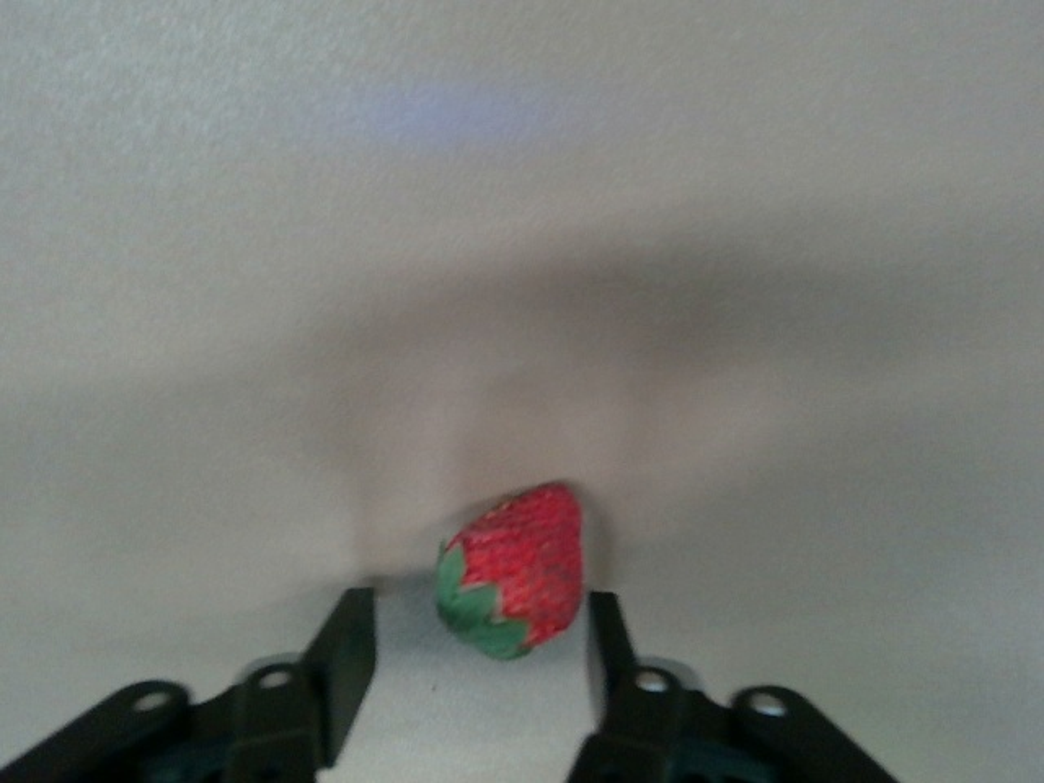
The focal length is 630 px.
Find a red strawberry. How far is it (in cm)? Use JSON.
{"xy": [513, 566], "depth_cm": 13.1}
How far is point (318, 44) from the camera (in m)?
0.118
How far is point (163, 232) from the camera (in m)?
0.128
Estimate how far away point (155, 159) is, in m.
0.124
